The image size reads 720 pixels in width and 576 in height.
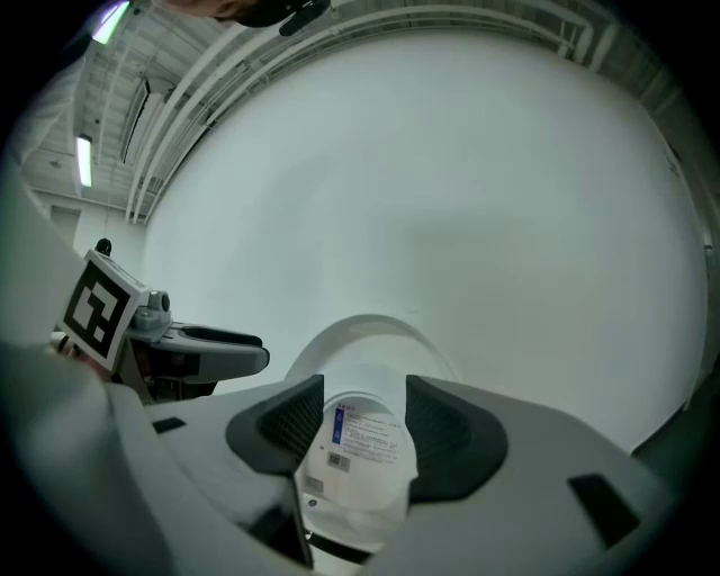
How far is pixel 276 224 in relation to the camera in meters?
0.454

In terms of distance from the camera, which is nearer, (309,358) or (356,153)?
(309,358)

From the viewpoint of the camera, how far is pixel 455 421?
2.49 inches

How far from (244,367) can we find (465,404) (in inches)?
6.30

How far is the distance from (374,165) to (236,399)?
47.7 cm

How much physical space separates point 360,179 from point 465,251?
0.962 feet

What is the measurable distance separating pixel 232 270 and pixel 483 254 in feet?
2.405

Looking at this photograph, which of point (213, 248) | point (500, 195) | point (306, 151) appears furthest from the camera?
point (213, 248)

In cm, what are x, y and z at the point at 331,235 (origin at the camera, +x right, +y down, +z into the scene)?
(-7.3, -13.1, 38.8)

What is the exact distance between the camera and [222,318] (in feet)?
1.729

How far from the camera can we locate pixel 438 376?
248mm

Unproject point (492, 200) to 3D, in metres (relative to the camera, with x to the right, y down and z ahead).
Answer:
(0.269, -0.187, 0.276)

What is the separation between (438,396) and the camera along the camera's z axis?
0.261ft

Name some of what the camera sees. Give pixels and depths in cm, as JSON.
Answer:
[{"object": "label", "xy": [363, 433], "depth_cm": 26.2}]

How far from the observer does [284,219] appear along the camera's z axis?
0.444 meters

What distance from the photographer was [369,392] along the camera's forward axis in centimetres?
28.1

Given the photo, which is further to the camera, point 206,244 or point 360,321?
point 206,244

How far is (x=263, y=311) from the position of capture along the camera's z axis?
0.448 meters
